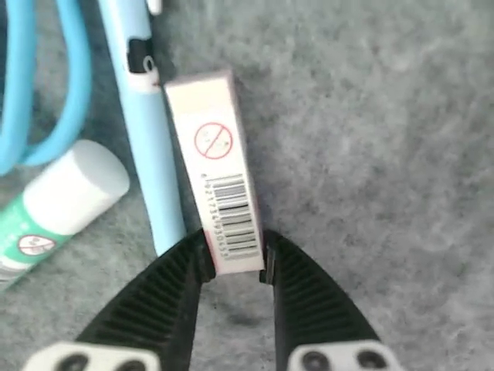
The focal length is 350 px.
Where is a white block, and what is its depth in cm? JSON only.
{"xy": [220, 194], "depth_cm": 9.9}
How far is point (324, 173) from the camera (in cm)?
11.1
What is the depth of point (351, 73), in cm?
9.9
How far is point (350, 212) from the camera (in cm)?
11.6
